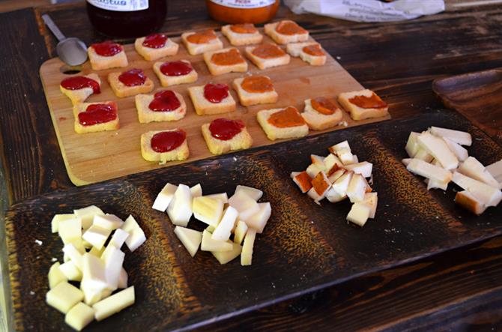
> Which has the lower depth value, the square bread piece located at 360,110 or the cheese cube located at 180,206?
the cheese cube
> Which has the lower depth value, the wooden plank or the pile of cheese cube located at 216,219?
the pile of cheese cube
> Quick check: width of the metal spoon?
roughly 3.2cm
